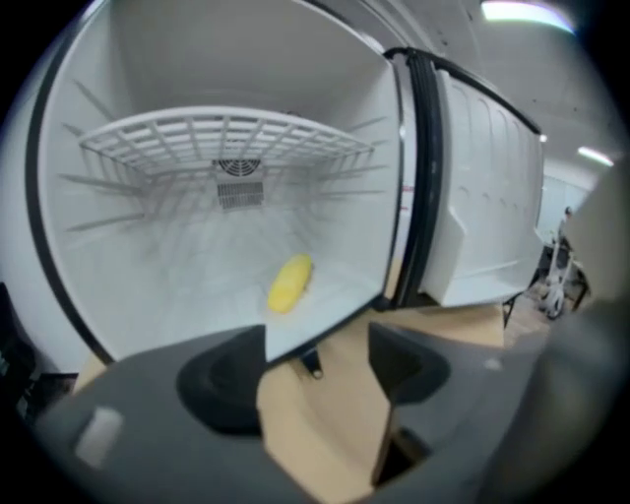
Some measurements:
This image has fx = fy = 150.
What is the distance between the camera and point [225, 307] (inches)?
Roughly 8.1 in.

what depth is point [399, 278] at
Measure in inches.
Roughly 9.0 in.

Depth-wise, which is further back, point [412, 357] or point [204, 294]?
Point [204, 294].

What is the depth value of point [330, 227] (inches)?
Roughly 12.9 in.

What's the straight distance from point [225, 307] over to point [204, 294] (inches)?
Roughly 2.3 in.

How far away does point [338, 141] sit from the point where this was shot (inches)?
Roughly 7.0 in.

